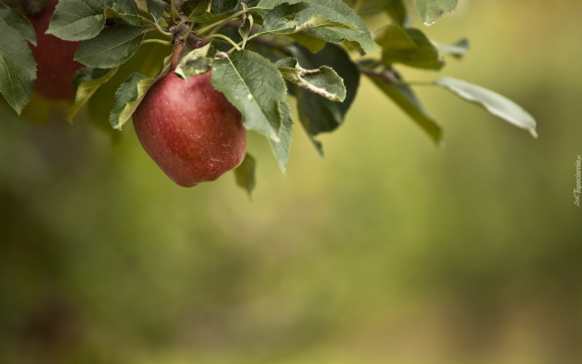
Question: Do you know how wide the green leaf seen at (318, 104) is? Roughly is fine.
Answer: 0.05 metres

Question: How broad is the blurred red apple seen at (190, 129)? Roughly is fine.
Answer: Somewhere near 0.06 metres.

Question: Say which is nearer to the lens: the blurred red apple seen at (190, 129) or the green leaf seen at (318, 104).
Answer: The blurred red apple is closest.

